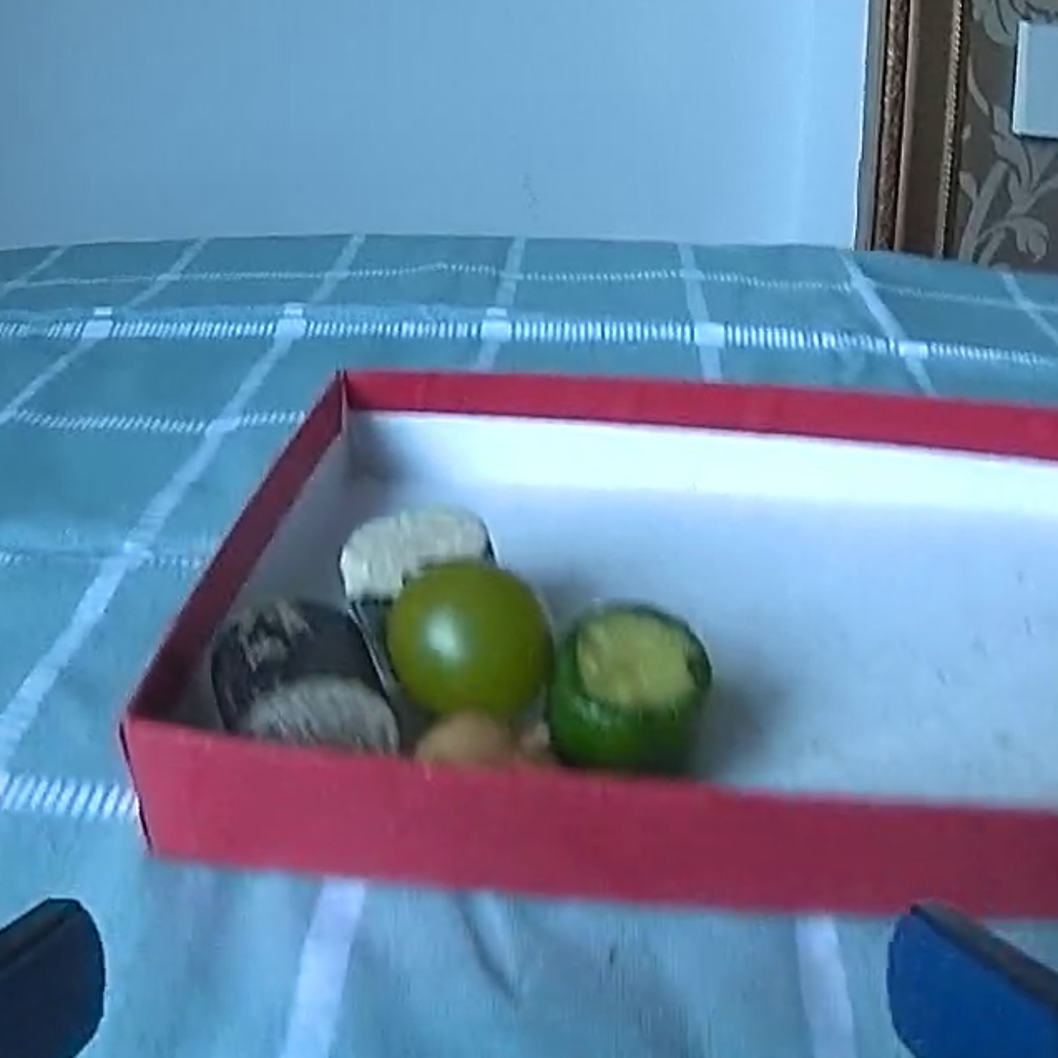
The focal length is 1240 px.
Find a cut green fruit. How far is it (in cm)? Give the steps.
Location: (631, 688)
Endpoints: (550, 678), (705, 700)
Size in the image = sqrt((705 - 550)^2 + (700 - 678)^2) = 157 px
Physical size ≈ 3.0 cm
Distance from the camera = focal length * physical size / size in the image = 1240 * 3.0 / 157 = 23.7 cm
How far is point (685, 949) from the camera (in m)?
0.22
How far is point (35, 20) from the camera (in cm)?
73.9
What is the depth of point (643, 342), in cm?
50.9
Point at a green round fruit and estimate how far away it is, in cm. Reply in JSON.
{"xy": [469, 638], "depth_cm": 23.8}
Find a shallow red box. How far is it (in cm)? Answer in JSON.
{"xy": [852, 851], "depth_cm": 20.7}
